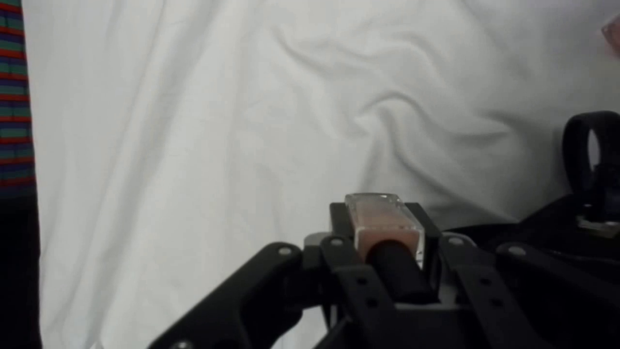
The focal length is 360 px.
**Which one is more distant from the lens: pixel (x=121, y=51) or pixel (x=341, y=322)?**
pixel (x=121, y=51)

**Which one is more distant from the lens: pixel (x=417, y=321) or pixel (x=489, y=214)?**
pixel (x=489, y=214)

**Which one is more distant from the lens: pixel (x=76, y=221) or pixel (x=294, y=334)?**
pixel (x=76, y=221)

